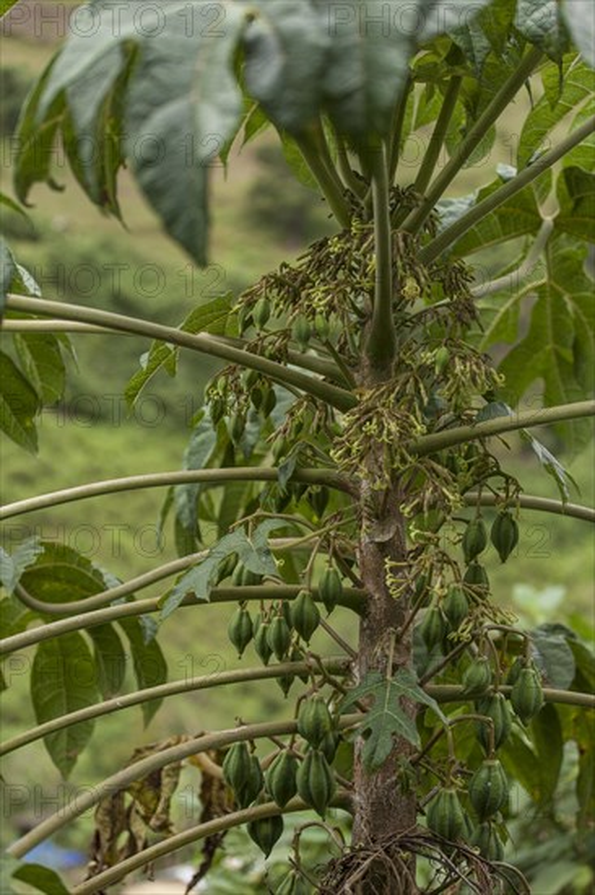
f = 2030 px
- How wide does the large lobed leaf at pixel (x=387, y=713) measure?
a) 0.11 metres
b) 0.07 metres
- a)
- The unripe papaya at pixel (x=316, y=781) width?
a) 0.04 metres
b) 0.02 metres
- a)
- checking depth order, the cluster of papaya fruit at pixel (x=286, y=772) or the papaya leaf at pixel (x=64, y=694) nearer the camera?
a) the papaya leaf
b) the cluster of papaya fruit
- b)
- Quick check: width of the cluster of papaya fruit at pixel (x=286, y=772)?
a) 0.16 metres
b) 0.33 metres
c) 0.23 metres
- a)
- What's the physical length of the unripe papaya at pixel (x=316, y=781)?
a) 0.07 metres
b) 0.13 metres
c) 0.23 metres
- a)
